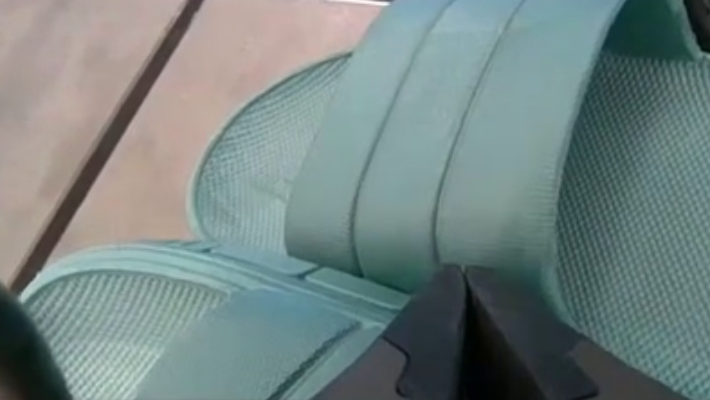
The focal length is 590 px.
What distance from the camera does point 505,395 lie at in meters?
0.076

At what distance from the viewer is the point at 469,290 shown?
91mm

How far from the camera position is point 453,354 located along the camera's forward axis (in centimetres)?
7.0

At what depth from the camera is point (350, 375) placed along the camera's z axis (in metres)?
0.066

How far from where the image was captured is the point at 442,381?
0.209 ft

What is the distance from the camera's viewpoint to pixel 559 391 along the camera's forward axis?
0.199 feet
